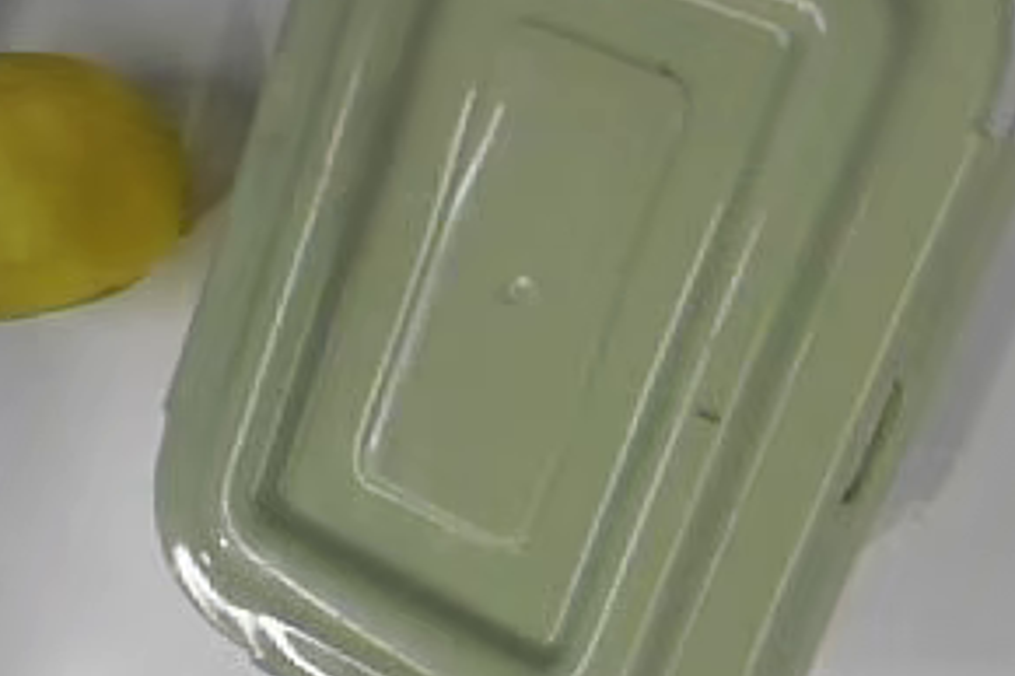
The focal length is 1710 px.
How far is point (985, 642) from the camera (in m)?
0.282
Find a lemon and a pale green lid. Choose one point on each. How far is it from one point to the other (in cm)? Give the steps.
Lemon: pixel (12, 180), depth ≈ 29.9 cm
Pale green lid: pixel (628, 187), depth ≈ 23.2 cm
Difference across the image ≈ 10.4 cm
Depth difference = 29.9 - 23.2 = 6.7 cm
Straight-line distance = √(difference across the image² + depth difference²) = √(10.4² + 6.7²) = 12.4 cm
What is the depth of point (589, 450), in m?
0.238
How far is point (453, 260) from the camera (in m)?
0.245
